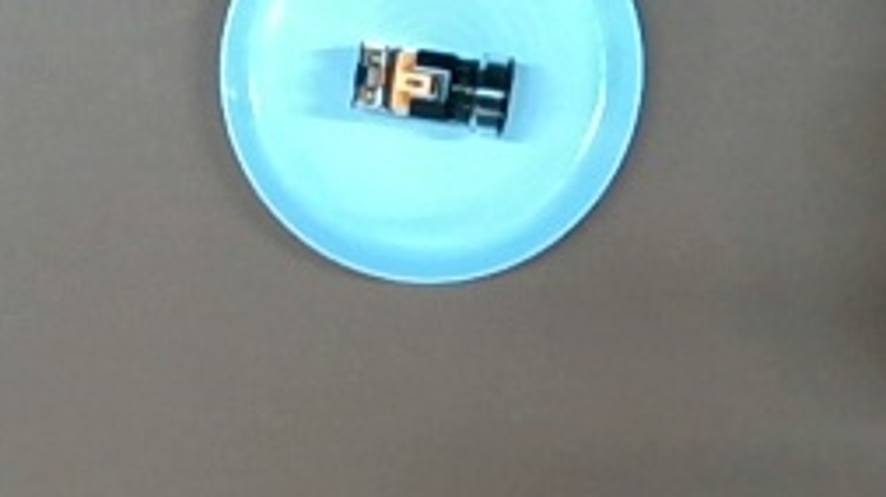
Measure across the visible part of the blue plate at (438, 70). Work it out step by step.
Actual size ~ 18.7 cm
Edge pixels: (222, 70), (642, 70)
Apparent size = 642 - 222 = 420 px
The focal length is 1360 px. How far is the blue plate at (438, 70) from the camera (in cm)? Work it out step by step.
Distance from the camera = focal length * actual size / apparent size = 1360 * 18.7 / 420 = 60.6 cm
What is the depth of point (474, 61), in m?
0.589
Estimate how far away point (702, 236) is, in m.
0.630
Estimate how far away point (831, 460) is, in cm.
64.8
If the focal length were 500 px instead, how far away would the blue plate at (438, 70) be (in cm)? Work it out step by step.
Distance from the camera = focal length * actual size / apparent size = 500 * 18.7 / 420 = 22.3 cm
